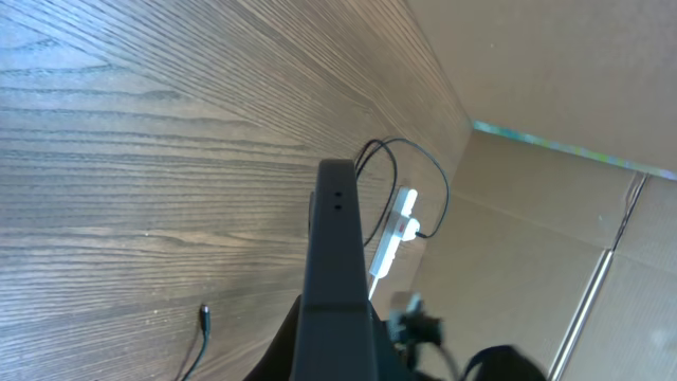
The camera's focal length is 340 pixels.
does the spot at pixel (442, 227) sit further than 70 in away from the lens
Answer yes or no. no
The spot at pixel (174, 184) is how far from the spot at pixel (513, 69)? about 23.1 in
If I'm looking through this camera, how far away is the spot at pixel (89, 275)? about 10.5 in
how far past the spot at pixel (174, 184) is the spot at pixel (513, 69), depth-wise about 12.1 in
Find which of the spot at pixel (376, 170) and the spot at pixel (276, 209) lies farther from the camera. the spot at pixel (376, 170)
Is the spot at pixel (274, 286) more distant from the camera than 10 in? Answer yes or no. yes
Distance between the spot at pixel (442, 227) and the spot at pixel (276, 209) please about 30.4 in
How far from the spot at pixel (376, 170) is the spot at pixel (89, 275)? about 17.7 in
